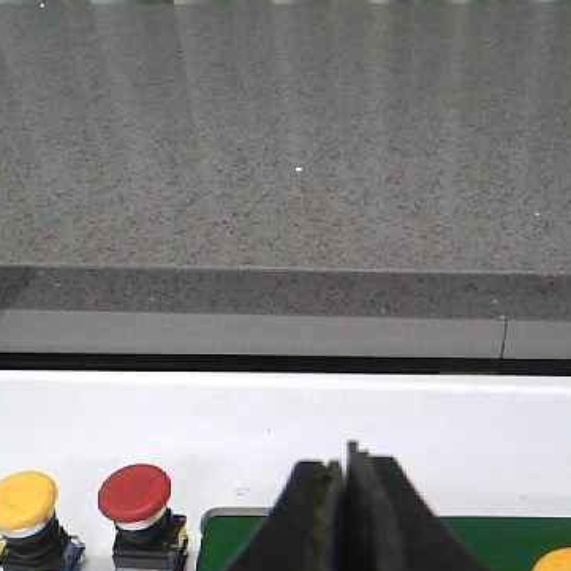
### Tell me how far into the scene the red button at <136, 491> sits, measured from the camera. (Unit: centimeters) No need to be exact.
42 centimeters from the camera.

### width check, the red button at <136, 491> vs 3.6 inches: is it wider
No.

